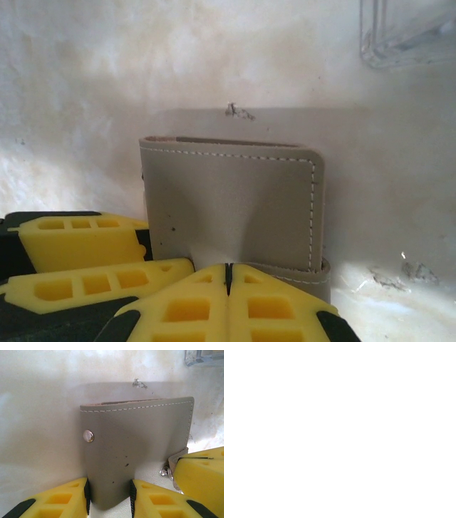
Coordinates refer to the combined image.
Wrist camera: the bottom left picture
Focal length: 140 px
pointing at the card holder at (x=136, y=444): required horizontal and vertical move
right by 1.5 centimeters; up by 3.1 centimeters
